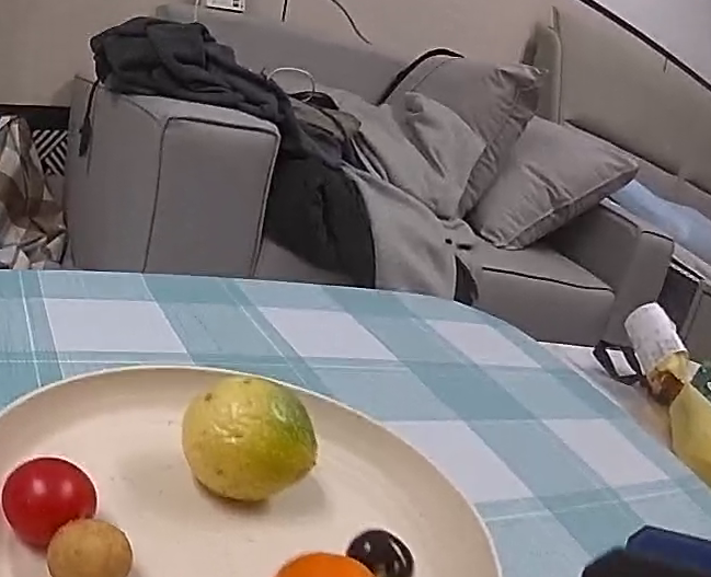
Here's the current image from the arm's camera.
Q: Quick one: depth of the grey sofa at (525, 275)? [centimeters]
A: Approximately 142 centimeters.
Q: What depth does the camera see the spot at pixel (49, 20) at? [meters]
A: Roughly 1.45 meters from the viewpoint.
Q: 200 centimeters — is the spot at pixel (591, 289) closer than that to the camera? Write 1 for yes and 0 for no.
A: 1
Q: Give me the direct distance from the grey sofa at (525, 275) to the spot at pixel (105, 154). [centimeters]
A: approx 88 centimeters
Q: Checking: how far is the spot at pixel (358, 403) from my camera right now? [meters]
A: The spot at pixel (358, 403) sits about 0.38 meters away.
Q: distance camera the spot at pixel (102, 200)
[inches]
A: About 47 inches.
